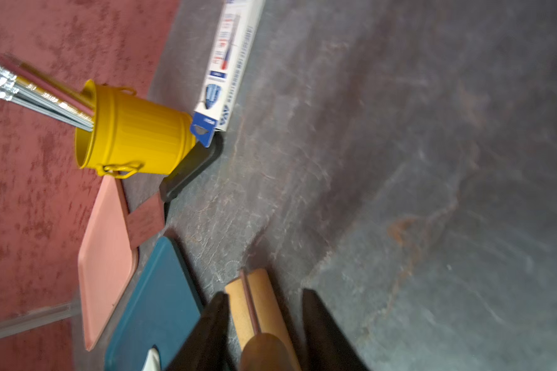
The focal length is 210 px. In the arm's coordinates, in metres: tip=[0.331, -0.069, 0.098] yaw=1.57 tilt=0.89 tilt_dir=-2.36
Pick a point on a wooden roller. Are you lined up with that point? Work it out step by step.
Wooden roller: at (271, 321)
Where the gripper would land if lowered vertically: (338, 267)
Gap right in the picture: about -0.044 m
Gap up in the picture: about -0.041 m
Picture right, in the arm's axes = (cos(yaw), sin(yaw)) = (cos(1.57), sin(1.57)) = (0.001, 1.000)
Picture up, in the arm's axes = (-sin(yaw), cos(yaw)) = (-1.000, 0.001)
Move = gap right * picture right + gap up * picture up = -0.044 * (0.001, 1.000) + (-0.041) * (-1.000, 0.001) = (0.041, -0.044) m
Target = tip + move = (0.331, -0.069) + (0.041, -0.044) = (0.372, -0.113) m
Length of the move = sqrt(0.041^2 + (-0.044)^2) = 0.060 m
Lined up (within 0.02 m)? 0.060 >= 0.02, so no
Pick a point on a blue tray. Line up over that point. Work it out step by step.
Blue tray: at (163, 311)
Where the gripper would land if lowered vertically: (338, 267)
Gap right in the picture: about -0.267 m
Gap up in the picture: about -0.103 m
Picture right, in the arm's axes = (cos(yaw), sin(yaw)) = (cos(1.57), sin(1.57)) = (0.001, 1.000)
Picture up, in the arm's axes = (-sin(yaw), cos(yaw)) = (-1.000, 0.001)
Move = gap right * picture right + gap up * picture up = -0.267 * (0.001, 1.000) + (-0.103) * (-1.000, 0.001) = (0.103, -0.267) m
Target = tip + move = (0.331, -0.069) + (0.103, -0.267) = (0.434, -0.336) m
Length of the move = sqrt(0.103^2 + (-0.267)^2) = 0.286 m
Lined up before the move (within 0.02 m)? 0.286 >= 0.02, so no
